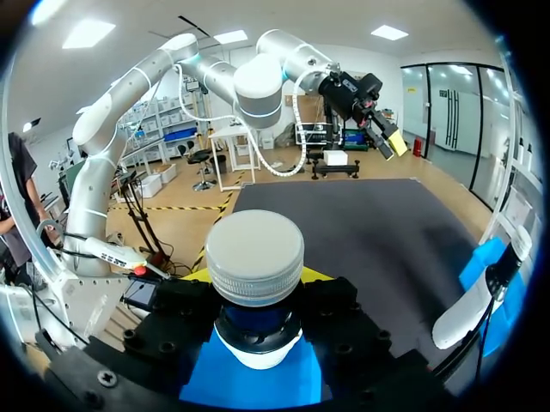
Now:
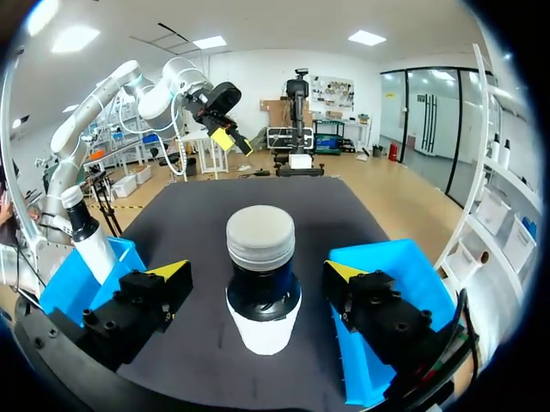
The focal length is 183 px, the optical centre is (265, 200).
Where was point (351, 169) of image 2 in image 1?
[379, 165]
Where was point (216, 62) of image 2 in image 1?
[237, 57]
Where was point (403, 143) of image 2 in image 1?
[427, 139]
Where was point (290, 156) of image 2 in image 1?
[326, 152]
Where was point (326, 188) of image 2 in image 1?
[416, 192]
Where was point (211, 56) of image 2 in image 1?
[232, 51]
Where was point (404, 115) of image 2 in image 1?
[427, 110]
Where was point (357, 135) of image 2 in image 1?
hidden
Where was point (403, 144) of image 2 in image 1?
[427, 140]
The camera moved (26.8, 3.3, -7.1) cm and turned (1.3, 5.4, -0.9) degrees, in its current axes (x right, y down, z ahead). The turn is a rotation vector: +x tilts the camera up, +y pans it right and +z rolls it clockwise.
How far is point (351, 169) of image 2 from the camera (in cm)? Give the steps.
Match in image 1: (379, 165)
Lens distortion: too large to triangulate
Depth by eye ≈ 295.8 cm
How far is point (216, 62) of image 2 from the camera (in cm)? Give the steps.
Match in image 1: (237, 57)
Lens distortion: too large to triangulate
Depth by eye ≈ 329.6 cm
